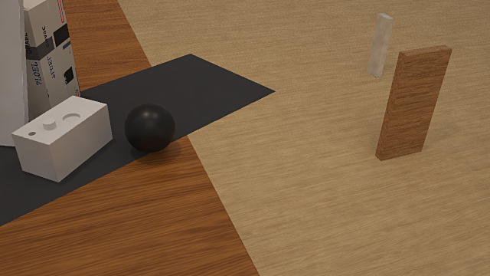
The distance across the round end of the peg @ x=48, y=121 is 0.6 inches.
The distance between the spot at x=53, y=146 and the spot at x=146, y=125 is 4.4 inches.
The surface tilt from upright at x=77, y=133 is 0°.
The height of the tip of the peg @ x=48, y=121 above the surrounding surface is 0.3 inches.
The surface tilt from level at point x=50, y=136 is 0°.
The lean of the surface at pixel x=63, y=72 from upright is 0°.
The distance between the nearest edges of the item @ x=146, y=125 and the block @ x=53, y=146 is 1.2 inches.
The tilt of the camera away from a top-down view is 57°.
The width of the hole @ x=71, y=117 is 0.9 inches.
